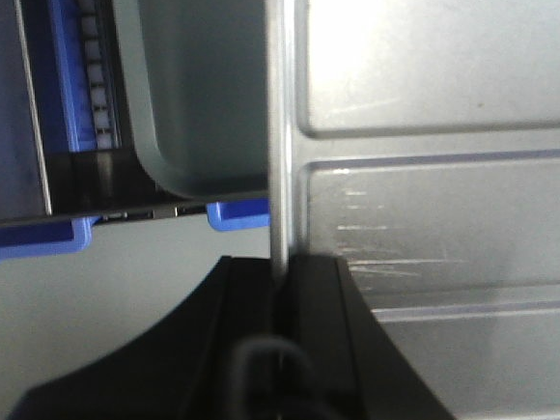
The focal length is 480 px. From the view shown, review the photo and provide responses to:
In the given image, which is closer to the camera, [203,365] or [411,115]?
[203,365]

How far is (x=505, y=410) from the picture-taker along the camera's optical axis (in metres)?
0.159

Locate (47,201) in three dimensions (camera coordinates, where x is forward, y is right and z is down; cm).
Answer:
(24.9, -12.2, -0.5)

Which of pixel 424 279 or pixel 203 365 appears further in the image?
pixel 424 279

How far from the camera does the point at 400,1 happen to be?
0.387 feet

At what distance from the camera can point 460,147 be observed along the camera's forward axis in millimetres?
129

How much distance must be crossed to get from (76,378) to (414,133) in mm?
98

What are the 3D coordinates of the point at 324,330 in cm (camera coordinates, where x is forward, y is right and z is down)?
(8.1, 0.8, 2.0)

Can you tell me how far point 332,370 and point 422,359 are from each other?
86mm

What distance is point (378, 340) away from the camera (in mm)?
79

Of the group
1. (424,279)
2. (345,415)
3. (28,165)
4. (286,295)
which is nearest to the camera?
(345,415)

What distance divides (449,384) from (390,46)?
0.104 m

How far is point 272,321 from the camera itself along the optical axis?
0.088 m

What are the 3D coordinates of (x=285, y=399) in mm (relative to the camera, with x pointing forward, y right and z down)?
(74, 1, 29)

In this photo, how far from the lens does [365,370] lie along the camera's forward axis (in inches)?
2.81

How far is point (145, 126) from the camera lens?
256 mm

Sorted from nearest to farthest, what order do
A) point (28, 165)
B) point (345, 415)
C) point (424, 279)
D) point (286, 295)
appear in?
point (345, 415)
point (286, 295)
point (424, 279)
point (28, 165)

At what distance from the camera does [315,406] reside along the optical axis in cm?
6.9

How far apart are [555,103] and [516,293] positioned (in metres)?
0.055

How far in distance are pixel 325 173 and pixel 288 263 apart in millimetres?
27

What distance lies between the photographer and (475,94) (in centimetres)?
12.5

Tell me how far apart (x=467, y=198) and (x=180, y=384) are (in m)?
0.098
